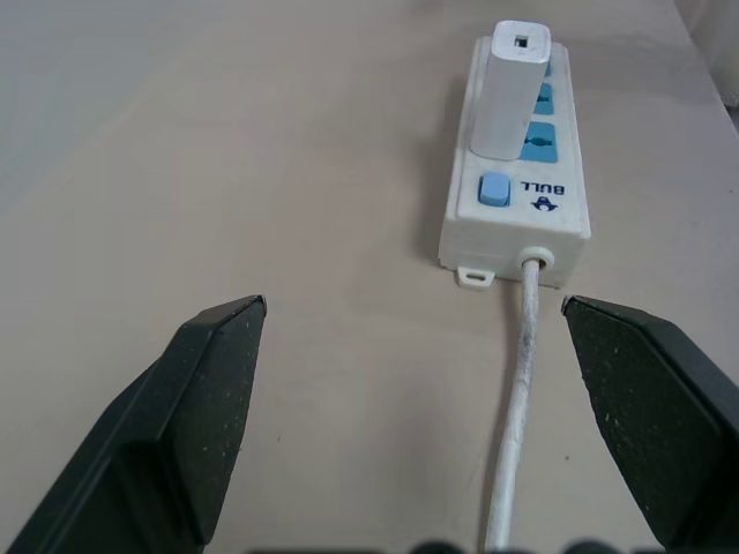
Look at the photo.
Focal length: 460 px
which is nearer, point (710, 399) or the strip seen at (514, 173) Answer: Point (710, 399)
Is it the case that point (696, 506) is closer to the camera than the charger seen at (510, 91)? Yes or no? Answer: Yes
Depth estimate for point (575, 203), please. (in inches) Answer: Approximately 6.6 in
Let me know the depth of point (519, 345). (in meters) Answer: Approximately 0.162 m
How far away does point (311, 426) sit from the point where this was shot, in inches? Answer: Approximately 5.5 in
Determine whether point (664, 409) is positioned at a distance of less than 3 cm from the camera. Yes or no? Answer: No
